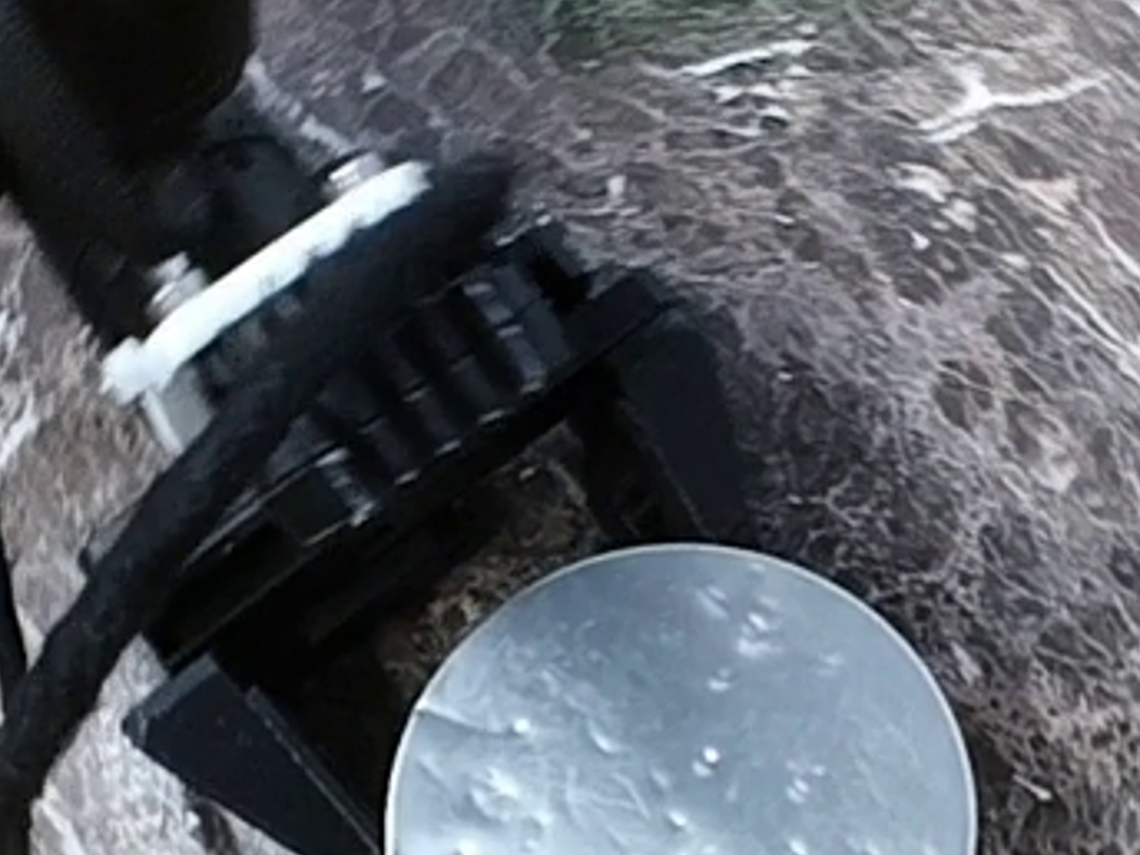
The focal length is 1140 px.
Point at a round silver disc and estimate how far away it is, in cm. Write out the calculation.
Position in the image: (687, 803)
Opposite edges: (389, 833), (972, 833)
Size in the image = 972 - 389 = 583 px
Actual size: about 8.0 cm
Depth = focal length * actual size / size in the image = 1140 * 8.0 / 583 = 15.6 cm
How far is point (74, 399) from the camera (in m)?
0.279
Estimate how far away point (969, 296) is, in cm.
26.6
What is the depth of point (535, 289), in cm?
19.2
